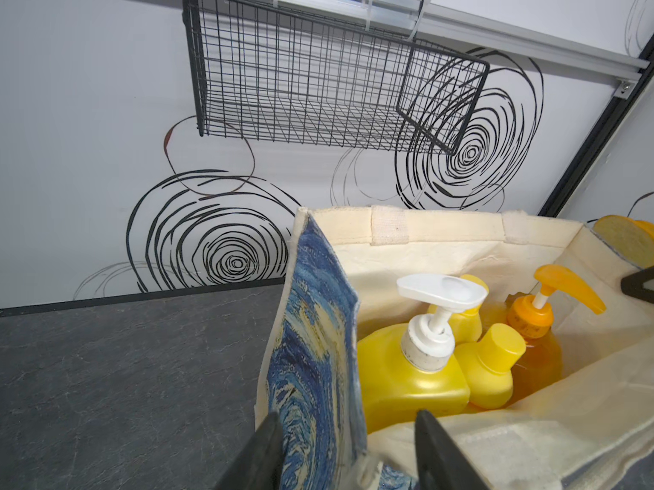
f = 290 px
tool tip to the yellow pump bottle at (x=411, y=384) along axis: 83 millimeters
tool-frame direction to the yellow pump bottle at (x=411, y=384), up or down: Down
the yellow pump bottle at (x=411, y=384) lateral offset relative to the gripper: Right by 45 millimeters
